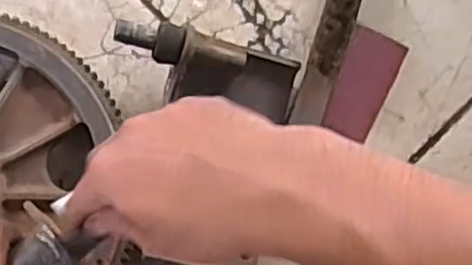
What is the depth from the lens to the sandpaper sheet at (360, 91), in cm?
65.2
